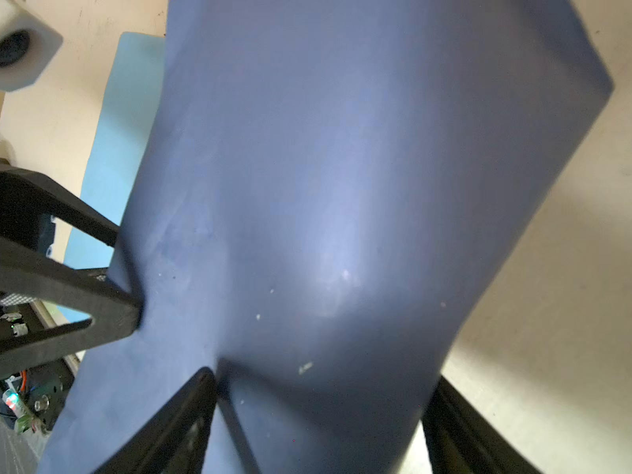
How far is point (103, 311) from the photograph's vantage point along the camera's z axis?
0.105 metres

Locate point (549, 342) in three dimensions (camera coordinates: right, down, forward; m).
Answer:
(0.103, 0.043, 0.117)

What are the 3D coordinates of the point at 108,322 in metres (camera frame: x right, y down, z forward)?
(-0.084, 0.032, 0.108)

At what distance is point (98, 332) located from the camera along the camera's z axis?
0.108 m

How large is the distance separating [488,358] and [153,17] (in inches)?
13.56

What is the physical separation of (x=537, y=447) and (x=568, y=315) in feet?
0.187

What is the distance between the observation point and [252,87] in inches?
2.93

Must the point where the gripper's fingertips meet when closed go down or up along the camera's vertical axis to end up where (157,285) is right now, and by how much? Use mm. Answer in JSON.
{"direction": "up", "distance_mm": 30}

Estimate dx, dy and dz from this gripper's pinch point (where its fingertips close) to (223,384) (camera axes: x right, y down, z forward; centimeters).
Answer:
(-3.2, 0.1, 0.1)

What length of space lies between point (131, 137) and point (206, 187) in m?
0.219

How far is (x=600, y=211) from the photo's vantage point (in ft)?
0.359

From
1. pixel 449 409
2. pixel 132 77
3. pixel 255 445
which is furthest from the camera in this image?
pixel 132 77

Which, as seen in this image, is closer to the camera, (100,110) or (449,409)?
(449,409)

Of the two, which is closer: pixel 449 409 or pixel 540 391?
pixel 449 409

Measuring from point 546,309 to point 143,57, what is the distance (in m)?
0.338

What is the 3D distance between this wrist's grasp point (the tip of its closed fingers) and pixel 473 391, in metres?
0.086

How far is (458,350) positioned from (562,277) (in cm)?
5.4

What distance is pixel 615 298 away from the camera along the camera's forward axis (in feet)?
0.354

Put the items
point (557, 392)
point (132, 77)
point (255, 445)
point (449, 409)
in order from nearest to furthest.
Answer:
1. point (449, 409)
2. point (255, 445)
3. point (557, 392)
4. point (132, 77)

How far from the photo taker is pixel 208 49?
0.080 metres

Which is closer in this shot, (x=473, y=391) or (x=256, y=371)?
(x=256, y=371)

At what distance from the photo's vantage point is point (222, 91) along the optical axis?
0.079 m

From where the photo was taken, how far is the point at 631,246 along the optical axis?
10.6cm

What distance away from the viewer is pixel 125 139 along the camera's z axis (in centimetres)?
24.8

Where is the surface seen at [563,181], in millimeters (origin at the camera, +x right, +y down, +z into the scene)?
(108, -23, 114)

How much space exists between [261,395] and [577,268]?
5.42 inches

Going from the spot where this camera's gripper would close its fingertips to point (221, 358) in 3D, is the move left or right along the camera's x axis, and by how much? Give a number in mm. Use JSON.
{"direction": "left", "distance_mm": 34}
